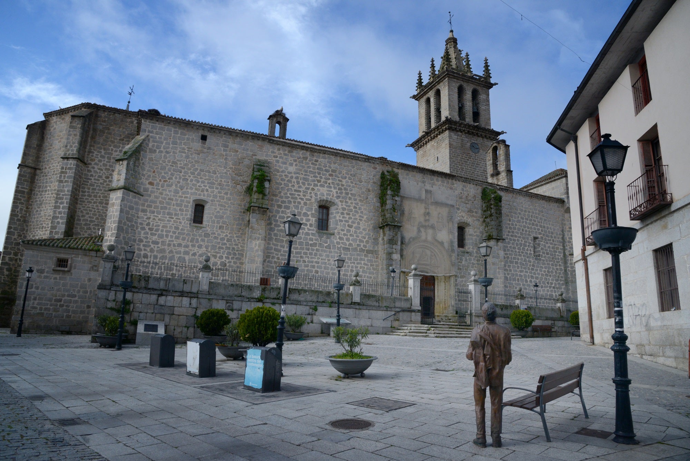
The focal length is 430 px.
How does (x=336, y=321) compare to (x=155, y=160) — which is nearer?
(x=336, y=321)

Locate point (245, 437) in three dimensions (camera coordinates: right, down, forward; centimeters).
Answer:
(-102, 213, 443)

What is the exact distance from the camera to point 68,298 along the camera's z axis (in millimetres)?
18109

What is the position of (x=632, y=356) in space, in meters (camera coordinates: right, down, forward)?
(7.41, 3.23, 11.05)

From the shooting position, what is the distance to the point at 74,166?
2059cm

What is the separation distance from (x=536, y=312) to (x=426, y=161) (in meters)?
19.0

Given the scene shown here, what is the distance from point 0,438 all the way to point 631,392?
837 centimetres

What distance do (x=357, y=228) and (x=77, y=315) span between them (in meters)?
13.4

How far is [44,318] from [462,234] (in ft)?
70.4

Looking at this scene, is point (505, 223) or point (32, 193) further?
point (505, 223)

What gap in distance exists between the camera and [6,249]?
2033 cm

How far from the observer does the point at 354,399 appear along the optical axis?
6.36 meters

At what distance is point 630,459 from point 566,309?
19.5 m

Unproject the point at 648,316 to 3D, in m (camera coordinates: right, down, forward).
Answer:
(7.35, 2.09, 10.39)

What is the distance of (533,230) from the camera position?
91.2 feet

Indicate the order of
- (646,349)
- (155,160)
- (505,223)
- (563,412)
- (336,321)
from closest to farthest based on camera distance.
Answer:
(563,412)
(646,349)
(336,321)
(155,160)
(505,223)

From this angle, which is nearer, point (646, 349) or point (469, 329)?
point (646, 349)

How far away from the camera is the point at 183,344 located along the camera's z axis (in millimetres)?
14953

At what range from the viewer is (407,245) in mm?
23531

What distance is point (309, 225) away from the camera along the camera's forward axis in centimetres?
2172

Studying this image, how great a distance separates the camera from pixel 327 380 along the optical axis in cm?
820

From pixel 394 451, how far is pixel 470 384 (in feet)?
14.2

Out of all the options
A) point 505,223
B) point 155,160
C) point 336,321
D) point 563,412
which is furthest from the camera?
point 505,223
